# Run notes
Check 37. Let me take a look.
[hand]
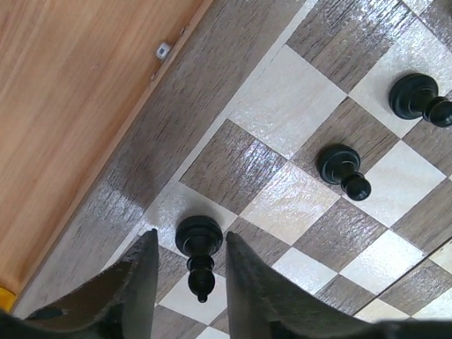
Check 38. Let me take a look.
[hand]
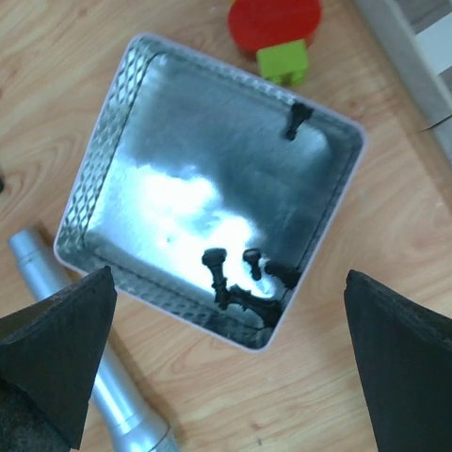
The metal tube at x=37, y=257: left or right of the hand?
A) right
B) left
B) left
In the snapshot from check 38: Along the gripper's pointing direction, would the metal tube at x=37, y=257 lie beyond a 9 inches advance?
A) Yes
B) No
B) No
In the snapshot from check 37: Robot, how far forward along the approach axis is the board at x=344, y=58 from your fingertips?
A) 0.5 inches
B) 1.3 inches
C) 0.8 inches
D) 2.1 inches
B) 1.3 inches
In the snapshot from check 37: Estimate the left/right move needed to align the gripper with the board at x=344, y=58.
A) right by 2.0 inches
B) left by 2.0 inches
A) right by 2.0 inches
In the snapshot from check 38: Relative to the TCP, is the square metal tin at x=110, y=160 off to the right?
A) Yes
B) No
B) No
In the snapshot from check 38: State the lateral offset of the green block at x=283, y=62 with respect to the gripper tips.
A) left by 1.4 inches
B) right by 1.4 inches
B) right by 1.4 inches
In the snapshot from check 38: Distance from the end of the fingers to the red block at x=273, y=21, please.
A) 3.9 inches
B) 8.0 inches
B) 8.0 inches
